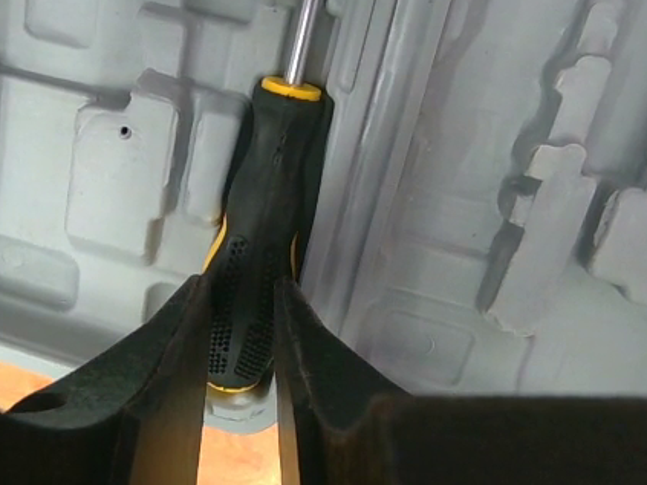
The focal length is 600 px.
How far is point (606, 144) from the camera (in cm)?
13.1
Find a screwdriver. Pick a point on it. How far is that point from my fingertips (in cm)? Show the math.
Where the fingertips would meet: pixel (242, 293), depth: about 14.9 cm
Screwdriver: pixel (277, 164), depth: about 14.0 cm
Ahead = object depth - fingertip depth = 14.0 - 14.9 = -0.9 cm
Right of the fingertips: about 0.9 cm
Down from the fingertips: about -3.1 cm
Straight-line distance = sqrt(ahead^2 + right^2 + down^2) = sqrt((-0.9)^2 + 0.9^2 + (-3.1)^2) = 3.4 cm
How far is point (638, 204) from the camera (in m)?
0.131
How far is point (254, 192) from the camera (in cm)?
14.2
